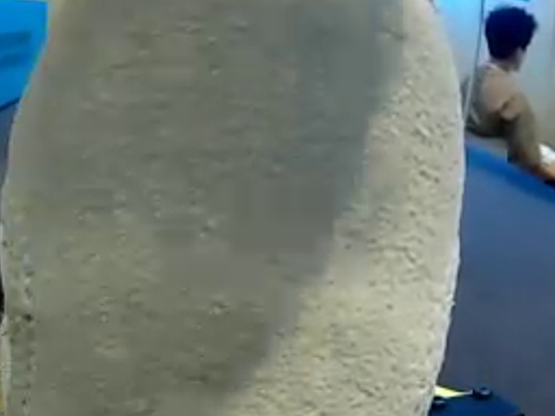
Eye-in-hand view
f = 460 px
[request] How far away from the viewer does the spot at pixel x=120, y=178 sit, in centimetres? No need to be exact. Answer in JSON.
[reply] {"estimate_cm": 5}
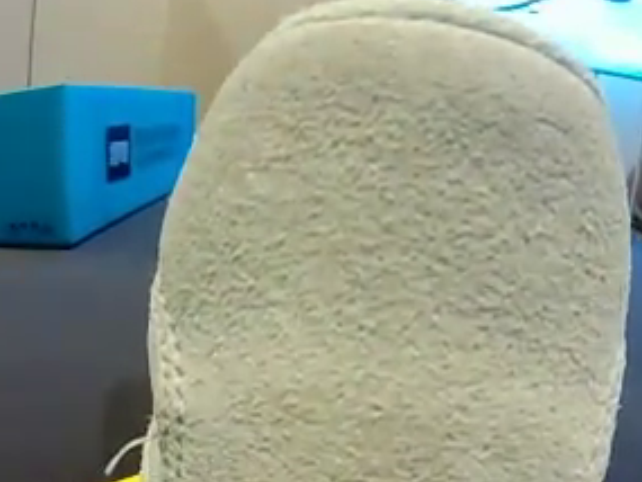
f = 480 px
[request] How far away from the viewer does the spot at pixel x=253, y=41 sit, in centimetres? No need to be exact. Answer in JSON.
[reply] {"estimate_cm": 235}
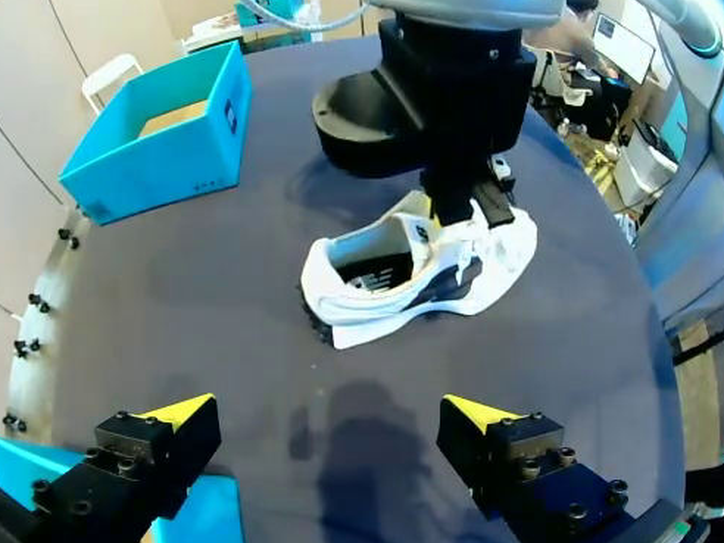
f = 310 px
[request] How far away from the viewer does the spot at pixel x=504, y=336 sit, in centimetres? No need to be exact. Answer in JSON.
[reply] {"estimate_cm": 33}
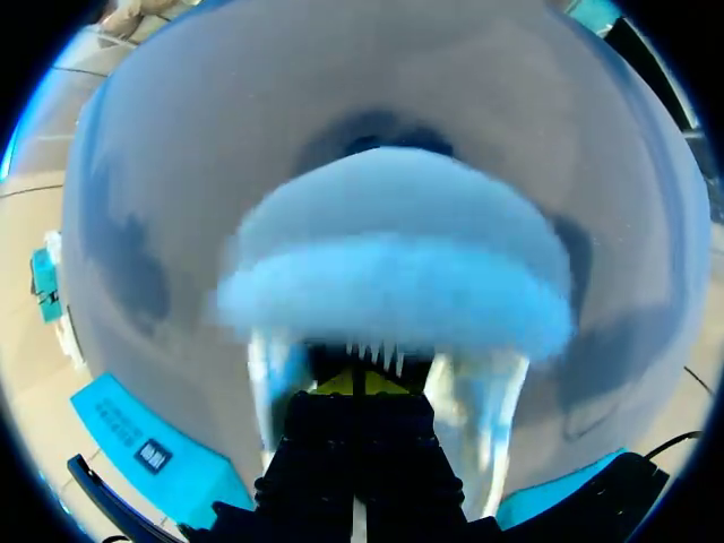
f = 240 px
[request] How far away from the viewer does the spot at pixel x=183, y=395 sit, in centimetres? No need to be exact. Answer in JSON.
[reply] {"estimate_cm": 20}
